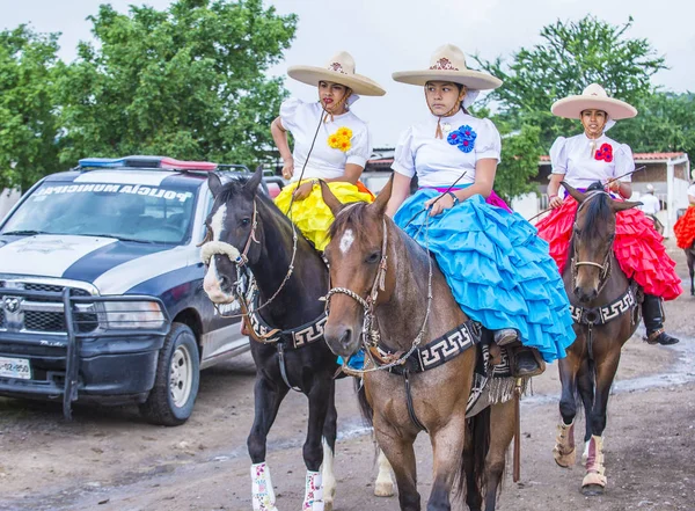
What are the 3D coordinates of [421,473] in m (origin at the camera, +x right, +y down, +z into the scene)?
(0.62, 1.82, 7.45)

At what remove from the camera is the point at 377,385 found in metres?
4.80

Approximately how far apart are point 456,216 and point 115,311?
13.1 ft

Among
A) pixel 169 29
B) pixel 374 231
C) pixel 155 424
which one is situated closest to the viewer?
pixel 374 231

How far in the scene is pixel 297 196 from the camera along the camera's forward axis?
664 centimetres

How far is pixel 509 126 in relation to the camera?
36.1 meters

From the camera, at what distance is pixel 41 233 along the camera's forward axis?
30.6ft

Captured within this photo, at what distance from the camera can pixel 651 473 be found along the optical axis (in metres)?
7.24

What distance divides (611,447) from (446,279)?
406cm

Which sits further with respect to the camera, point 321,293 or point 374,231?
point 321,293

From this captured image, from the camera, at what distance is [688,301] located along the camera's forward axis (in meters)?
19.4

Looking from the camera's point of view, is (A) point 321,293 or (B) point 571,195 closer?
(A) point 321,293

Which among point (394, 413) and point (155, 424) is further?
point (155, 424)

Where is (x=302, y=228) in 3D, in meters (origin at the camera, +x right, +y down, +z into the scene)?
(-0.33, -0.20, 6.62)

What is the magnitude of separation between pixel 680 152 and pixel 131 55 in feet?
124

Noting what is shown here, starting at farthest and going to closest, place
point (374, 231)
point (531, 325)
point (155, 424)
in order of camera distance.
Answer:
point (155, 424)
point (531, 325)
point (374, 231)

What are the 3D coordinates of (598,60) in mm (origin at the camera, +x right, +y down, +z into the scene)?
(13222, -10260, 46906)

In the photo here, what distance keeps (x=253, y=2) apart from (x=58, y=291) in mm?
16486

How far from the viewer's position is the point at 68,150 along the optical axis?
22.2 metres

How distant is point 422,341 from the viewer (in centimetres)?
469

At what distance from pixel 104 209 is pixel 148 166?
1415 mm

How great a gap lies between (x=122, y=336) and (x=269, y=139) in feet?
48.1

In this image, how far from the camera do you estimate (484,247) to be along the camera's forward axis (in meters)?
5.16
